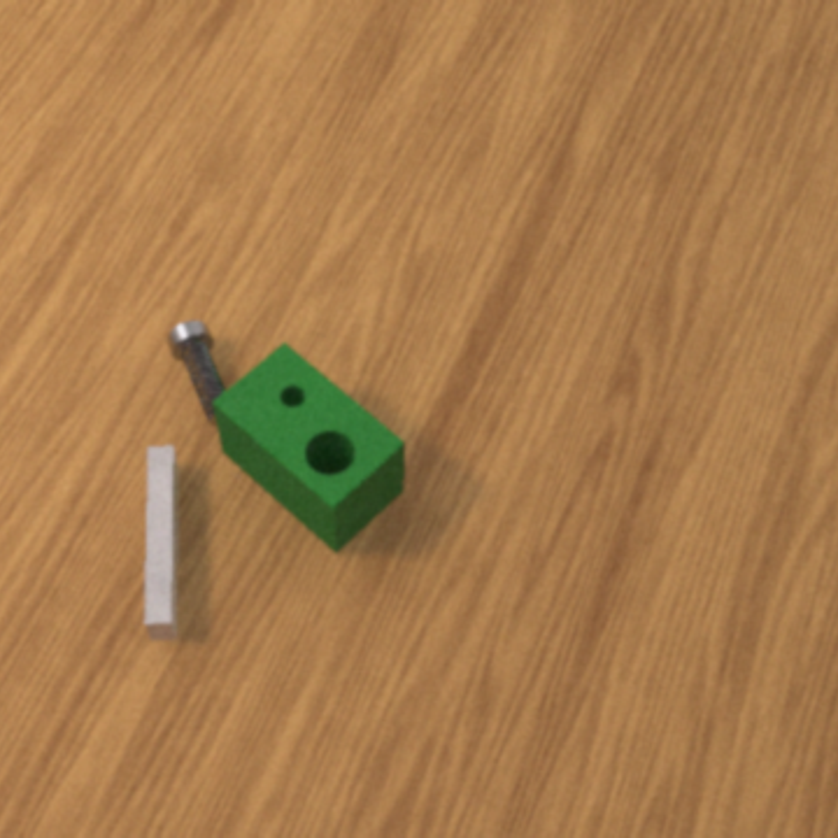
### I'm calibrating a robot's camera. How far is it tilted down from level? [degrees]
60

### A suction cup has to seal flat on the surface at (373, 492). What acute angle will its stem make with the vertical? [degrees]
90

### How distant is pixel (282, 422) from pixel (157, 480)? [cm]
5.6

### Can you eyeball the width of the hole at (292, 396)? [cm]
1.0

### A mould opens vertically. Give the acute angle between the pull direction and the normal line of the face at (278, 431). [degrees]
0

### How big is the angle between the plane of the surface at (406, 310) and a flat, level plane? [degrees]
0

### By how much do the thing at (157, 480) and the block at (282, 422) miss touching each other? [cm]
1.8

